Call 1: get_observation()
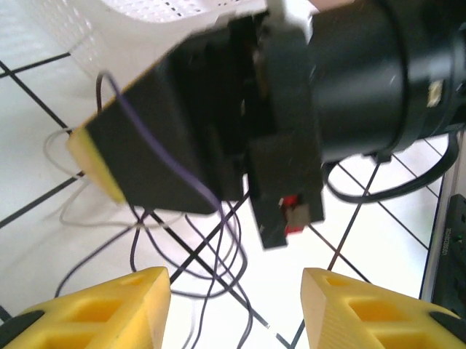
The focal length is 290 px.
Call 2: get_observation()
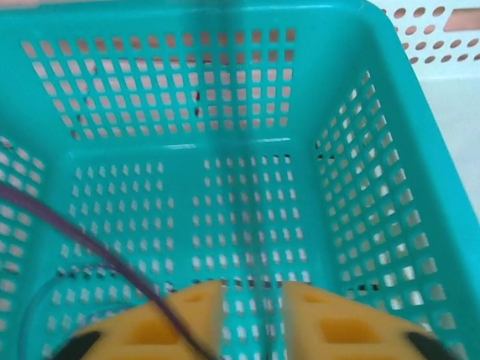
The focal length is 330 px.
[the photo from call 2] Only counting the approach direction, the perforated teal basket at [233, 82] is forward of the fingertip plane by 0.16 metres.
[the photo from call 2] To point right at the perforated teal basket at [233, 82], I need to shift 0.01 metres to the left and 0.03 metres up.
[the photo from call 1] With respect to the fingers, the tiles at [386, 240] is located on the right.
